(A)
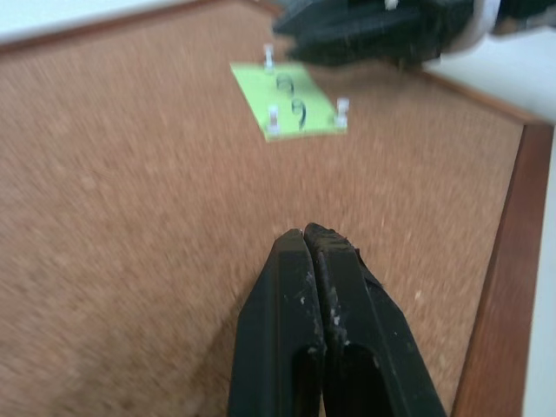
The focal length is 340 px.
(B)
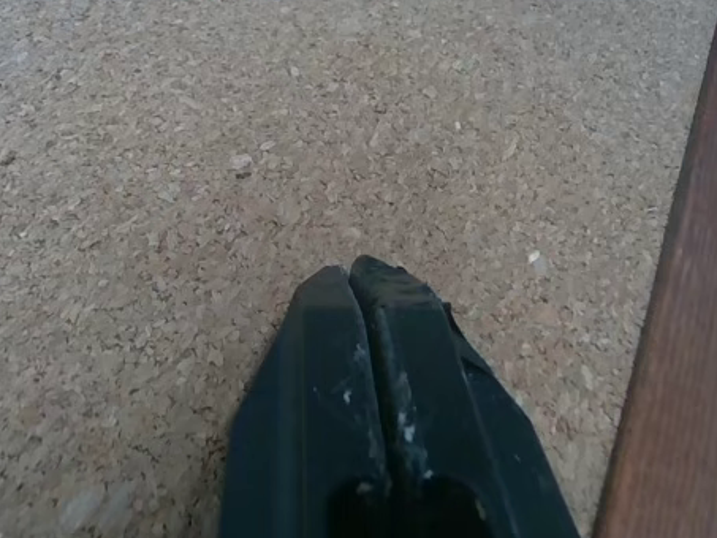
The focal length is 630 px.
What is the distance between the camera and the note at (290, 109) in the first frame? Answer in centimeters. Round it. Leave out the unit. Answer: 19
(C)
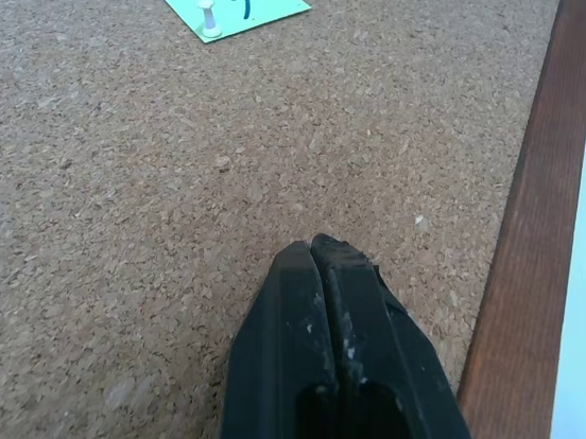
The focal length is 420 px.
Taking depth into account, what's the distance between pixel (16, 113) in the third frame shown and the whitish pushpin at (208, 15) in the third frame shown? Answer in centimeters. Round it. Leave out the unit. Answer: 7
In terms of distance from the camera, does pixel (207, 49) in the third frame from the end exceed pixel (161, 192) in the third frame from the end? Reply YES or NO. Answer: YES
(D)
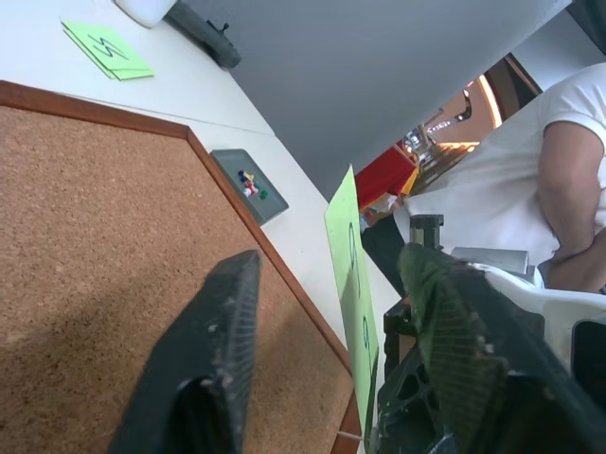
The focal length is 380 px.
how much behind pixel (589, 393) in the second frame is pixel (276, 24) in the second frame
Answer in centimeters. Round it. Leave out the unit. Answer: 4
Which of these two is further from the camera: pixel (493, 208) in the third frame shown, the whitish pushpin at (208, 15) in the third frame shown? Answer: whitish pushpin at (208, 15) in the third frame shown
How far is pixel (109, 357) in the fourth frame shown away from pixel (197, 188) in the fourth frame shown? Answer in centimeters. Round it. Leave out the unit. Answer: 17
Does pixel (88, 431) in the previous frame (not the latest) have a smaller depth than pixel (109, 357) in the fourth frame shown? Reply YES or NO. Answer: YES
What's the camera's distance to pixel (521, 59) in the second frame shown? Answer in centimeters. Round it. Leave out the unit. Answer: 15
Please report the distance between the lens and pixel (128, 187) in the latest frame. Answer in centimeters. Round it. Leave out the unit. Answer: 23
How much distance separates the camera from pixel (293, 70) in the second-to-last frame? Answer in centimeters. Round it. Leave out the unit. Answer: 15
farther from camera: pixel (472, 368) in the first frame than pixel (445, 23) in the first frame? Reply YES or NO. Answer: NO
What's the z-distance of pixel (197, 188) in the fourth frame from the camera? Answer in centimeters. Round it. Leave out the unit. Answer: 29
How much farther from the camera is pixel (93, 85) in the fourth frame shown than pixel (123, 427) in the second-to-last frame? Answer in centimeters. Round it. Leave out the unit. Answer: 20
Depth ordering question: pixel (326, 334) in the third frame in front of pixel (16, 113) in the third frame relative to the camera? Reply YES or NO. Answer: YES
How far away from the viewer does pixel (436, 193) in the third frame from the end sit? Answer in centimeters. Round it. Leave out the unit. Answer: 12
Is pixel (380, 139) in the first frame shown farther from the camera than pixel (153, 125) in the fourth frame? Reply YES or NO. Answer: NO
